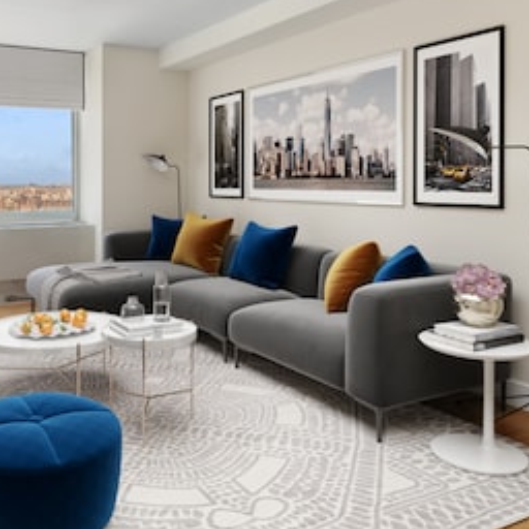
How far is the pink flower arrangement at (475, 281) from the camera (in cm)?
282.6
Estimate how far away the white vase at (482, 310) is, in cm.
281.1
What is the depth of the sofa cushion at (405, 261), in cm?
339.3
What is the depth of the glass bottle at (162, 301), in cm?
348.0
